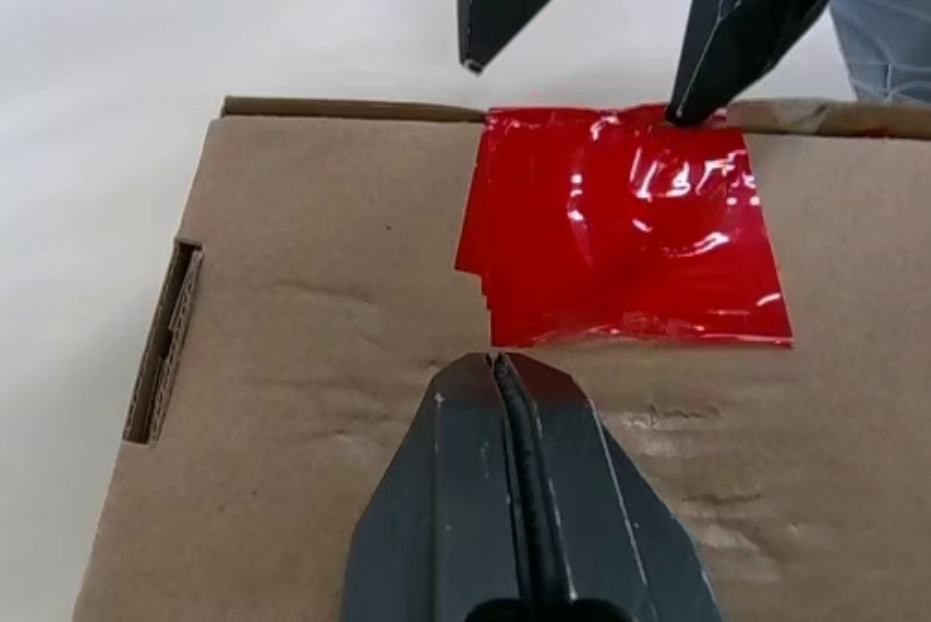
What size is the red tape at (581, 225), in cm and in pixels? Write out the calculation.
Physical size ≈ 5.0 cm
Endpoints: (463, 226), (763, 224)
Size in pixels = √((763 − 463)² + (226 − 224)²) = 300 px
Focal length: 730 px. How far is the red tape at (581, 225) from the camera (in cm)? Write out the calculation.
Distance = focal length × physical size ÷ size in pixels = 730 × 5.0 ÷ 300 = 12.2 cm
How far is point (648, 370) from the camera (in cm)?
10.8
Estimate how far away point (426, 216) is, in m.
0.120
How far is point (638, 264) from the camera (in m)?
0.117
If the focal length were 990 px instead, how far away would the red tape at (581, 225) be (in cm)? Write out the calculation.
Distance = focal length × physical size ÷ size in pixels = 990 × 5.0 ÷ 300 = 16.5 cm
